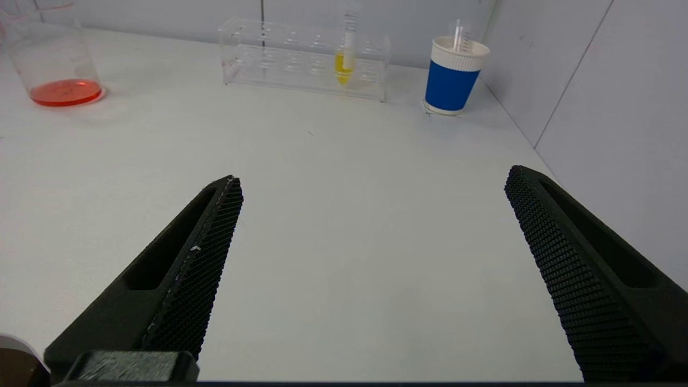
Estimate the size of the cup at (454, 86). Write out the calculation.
Actual span: about 9.0 cm
Opposite edges: (451, 115), (460, 51)
Span in pixels = sqrt((460 - 451)^2 + (115 - 51)^2) = 65 px
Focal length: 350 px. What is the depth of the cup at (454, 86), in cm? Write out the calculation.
Depth = focal length * actual span / span in pixels = 350 * 9.0 / 65 = 48.5 cm
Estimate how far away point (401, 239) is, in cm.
30.2
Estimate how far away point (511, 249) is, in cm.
30.8
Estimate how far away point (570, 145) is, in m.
0.39
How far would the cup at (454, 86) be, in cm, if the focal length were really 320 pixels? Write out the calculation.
Depth = focal length * actual span / span in pixels = 320 * 9.0 / 65 = 44.3 cm
